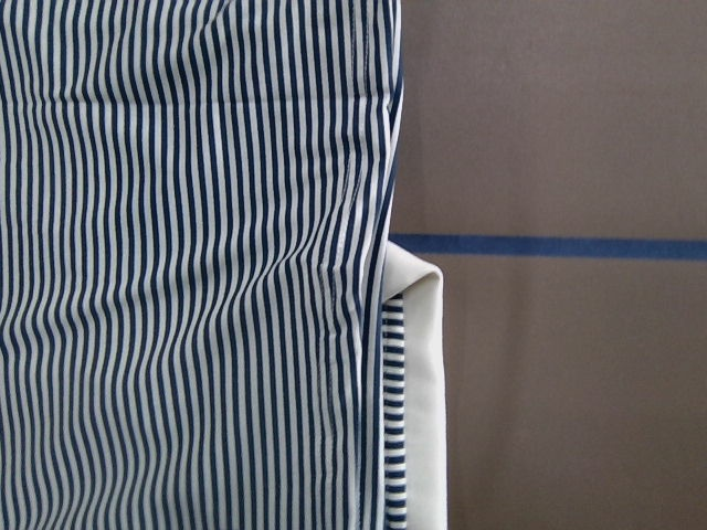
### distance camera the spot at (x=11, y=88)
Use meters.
~0.257 meters

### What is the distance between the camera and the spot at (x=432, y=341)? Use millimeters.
~242 millimeters

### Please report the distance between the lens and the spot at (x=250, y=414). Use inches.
~9.5 inches

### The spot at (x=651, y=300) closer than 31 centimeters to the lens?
yes

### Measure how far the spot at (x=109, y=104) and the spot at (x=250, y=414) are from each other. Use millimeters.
~168 millimeters

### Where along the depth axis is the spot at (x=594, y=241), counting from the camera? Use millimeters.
~248 millimeters

